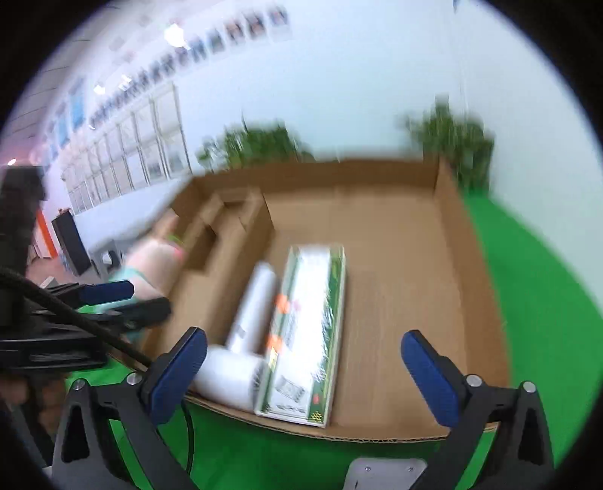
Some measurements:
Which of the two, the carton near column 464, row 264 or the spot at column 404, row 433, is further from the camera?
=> the carton near column 464, row 264
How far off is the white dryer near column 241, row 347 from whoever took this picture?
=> 19.3 cm
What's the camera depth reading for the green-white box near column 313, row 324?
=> 19.7 cm
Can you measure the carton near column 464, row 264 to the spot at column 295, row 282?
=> 19.5 cm
